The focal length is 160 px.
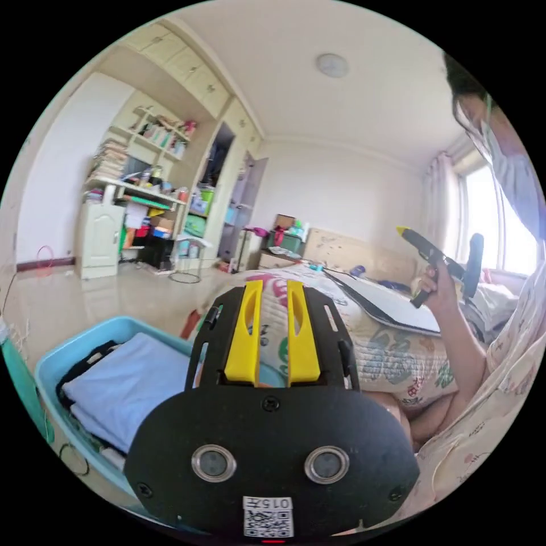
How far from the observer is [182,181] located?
2.464 m
